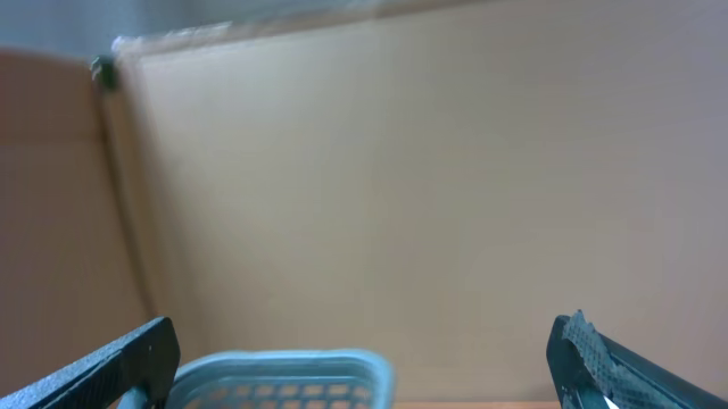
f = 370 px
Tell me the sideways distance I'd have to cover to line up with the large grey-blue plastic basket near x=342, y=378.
left by 28 millimeters
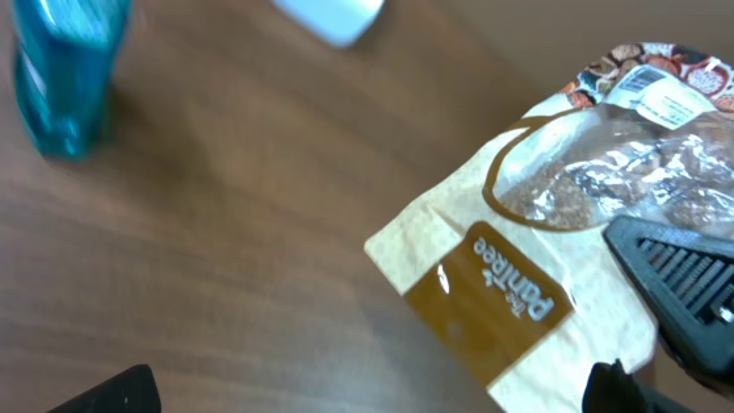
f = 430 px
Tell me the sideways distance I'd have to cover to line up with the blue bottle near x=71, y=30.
left by 110 millimeters
